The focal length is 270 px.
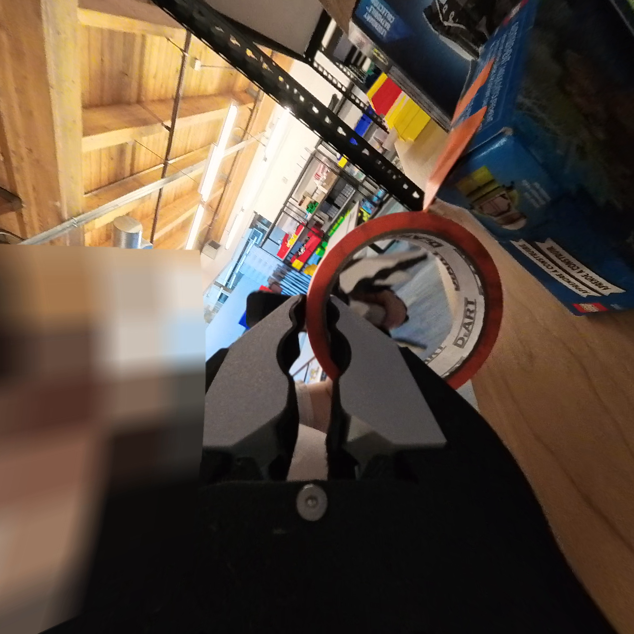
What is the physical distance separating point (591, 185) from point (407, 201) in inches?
16.55

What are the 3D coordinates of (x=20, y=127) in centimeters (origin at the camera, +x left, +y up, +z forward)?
(181.5, 116.1, 162.8)

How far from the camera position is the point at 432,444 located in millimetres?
64

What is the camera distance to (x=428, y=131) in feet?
2.77

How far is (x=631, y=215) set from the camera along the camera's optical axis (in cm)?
14.7

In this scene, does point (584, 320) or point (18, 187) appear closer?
point (584, 320)

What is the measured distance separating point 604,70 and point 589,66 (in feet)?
0.04

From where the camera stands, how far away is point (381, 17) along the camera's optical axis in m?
0.23

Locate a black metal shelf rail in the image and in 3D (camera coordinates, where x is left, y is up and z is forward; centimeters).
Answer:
(308,103), at (1.4, 36.8, 45.8)

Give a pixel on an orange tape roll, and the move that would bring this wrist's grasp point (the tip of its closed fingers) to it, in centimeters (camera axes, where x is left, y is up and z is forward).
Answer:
(494, 284), offset (-8.4, 0.2, -2.9)

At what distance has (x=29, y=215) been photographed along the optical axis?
6.924 feet

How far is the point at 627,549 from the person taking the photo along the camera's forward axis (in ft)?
0.41

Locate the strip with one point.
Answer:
[456, 151]

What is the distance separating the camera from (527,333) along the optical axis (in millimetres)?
223

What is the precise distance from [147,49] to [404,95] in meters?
3.06

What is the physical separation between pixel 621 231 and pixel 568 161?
2.07 inches

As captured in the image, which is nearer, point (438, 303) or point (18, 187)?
point (438, 303)

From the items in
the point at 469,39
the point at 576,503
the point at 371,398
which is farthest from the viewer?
the point at 469,39

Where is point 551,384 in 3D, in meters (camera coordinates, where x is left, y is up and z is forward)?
(-0.166, -0.048, 0.188)

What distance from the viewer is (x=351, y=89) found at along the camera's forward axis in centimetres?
465.4
